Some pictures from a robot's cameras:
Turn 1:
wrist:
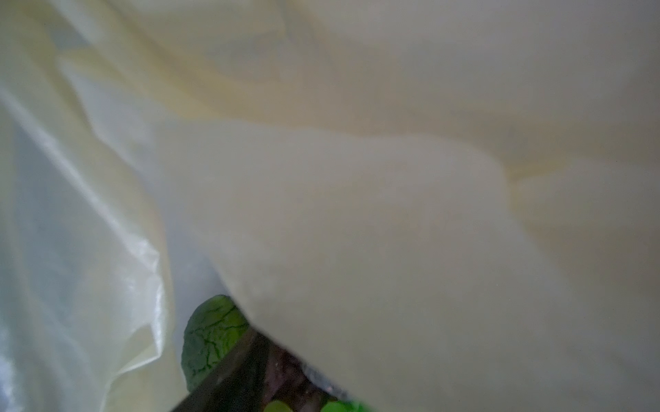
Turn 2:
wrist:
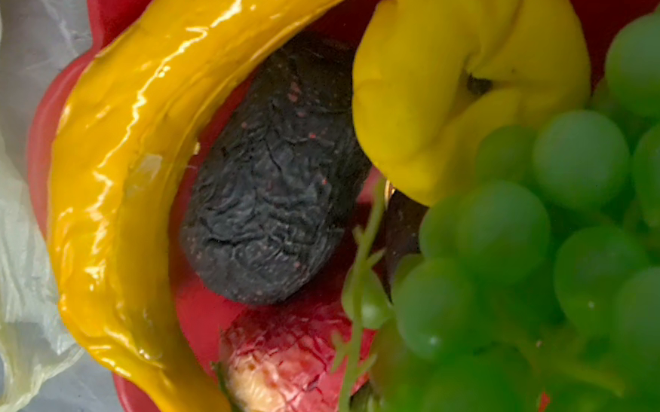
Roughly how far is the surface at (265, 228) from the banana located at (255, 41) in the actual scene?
2.0 inches

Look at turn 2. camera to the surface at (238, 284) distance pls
6.9 inches

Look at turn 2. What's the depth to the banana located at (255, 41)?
5.3 inches

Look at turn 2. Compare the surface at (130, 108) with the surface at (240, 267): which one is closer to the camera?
the surface at (130, 108)

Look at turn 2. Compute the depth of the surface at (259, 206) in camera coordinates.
6.2 inches

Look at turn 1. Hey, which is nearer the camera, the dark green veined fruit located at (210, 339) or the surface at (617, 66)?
the surface at (617, 66)

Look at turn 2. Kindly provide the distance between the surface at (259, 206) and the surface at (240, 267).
0.9 inches

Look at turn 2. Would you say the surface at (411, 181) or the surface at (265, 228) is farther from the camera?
the surface at (265, 228)

